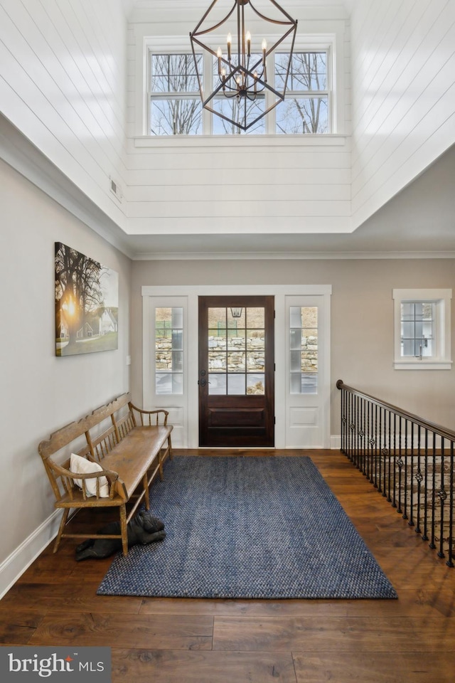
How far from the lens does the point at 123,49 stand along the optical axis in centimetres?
361

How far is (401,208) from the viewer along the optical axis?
9.51 feet

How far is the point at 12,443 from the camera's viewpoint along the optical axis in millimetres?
2080

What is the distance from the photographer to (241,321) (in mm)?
4559

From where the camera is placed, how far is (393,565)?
2238mm

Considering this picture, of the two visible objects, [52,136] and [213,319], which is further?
[213,319]

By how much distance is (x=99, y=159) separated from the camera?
2938mm

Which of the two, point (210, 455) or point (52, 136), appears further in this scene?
point (210, 455)

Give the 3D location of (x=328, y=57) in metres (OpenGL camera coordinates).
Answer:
(1.16, 3.26, -3.88)

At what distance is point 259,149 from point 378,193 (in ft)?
4.80

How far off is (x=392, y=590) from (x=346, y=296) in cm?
334

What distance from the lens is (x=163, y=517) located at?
2803mm

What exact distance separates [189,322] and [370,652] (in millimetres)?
3614

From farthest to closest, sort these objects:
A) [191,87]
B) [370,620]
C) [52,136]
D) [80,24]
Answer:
1. [191,87]
2. [80,24]
3. [52,136]
4. [370,620]

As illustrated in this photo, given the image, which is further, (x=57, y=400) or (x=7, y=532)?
(x=57, y=400)

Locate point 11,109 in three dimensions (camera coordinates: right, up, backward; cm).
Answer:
(-111, 119, -173)

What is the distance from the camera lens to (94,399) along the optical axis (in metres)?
3.36

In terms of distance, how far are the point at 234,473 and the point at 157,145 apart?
3689 millimetres

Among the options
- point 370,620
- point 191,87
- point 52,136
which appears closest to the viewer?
point 370,620

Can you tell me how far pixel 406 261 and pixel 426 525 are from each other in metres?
3.28

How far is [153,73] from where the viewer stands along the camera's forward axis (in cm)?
394

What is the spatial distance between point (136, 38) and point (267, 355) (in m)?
3.99

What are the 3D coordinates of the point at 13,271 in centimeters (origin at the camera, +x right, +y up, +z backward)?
(-133, 43, -209)
